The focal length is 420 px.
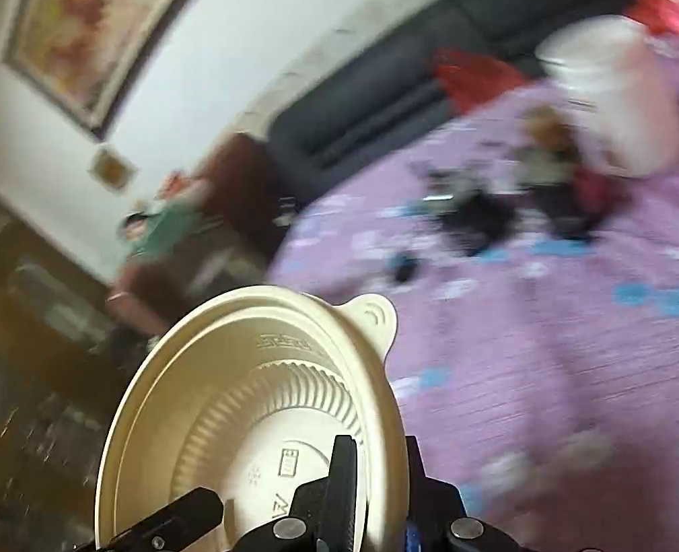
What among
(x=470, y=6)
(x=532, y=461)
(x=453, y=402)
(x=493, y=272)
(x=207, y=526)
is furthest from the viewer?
(x=470, y=6)

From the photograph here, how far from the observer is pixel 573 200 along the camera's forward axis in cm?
24.2

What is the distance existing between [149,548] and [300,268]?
1.601ft

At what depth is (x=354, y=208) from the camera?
59.2 centimetres

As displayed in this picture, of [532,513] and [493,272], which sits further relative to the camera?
[493,272]

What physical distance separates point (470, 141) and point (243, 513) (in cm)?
45.8

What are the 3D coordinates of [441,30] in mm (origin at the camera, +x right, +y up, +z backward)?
(299, 791, -1116)

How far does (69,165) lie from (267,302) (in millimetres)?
2901

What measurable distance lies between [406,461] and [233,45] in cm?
186.9

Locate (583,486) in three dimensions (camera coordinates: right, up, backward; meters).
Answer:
(0.121, -0.101, -0.159)

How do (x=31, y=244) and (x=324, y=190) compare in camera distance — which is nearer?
(x=324, y=190)

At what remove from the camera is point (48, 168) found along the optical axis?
2341mm

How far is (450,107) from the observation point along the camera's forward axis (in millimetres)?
1213

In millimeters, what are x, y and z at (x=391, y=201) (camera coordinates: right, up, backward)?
(64, 95, -515)

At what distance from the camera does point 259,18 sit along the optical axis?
1.442 meters

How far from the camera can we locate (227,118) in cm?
184.9

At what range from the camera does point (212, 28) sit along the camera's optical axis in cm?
150.2

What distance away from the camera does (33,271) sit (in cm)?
265.4

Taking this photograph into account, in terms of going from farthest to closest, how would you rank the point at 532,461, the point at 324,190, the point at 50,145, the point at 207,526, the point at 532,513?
the point at 50,145
the point at 324,190
the point at 532,461
the point at 532,513
the point at 207,526

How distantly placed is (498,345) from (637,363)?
98 millimetres

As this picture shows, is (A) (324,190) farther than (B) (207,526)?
Yes

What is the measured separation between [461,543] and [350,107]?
148.8 centimetres

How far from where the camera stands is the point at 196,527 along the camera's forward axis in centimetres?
13.5
